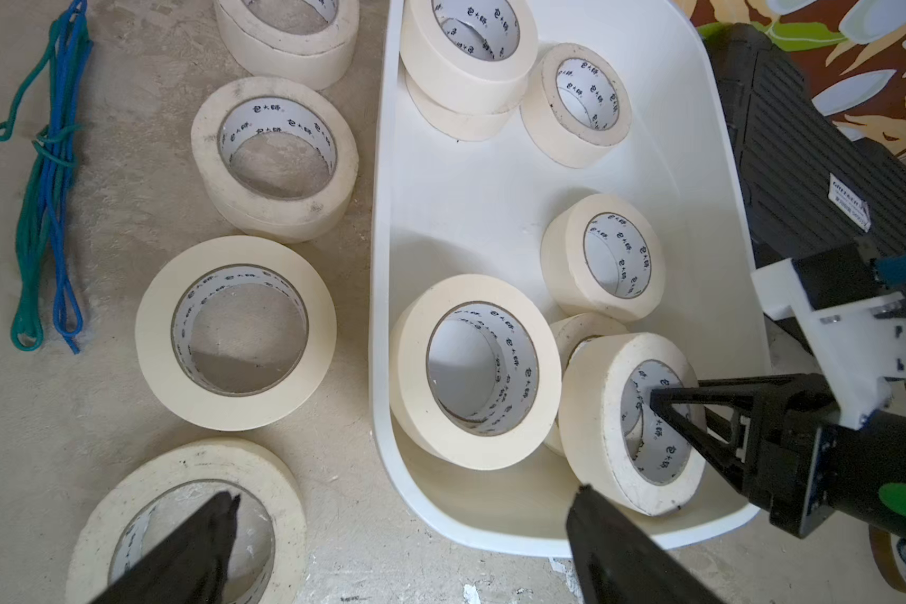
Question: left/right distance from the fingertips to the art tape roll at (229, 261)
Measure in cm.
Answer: left 11.7 cm

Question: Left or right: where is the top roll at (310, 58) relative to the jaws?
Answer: left

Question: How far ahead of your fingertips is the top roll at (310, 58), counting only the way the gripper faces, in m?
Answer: 0.276 m

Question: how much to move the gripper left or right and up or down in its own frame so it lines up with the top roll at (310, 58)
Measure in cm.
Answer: left 7.9 cm, up 12.9 cm

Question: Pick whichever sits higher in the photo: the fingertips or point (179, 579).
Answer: the fingertips

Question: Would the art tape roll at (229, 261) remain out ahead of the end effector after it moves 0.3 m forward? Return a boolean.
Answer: false

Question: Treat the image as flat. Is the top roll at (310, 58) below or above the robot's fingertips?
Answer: above

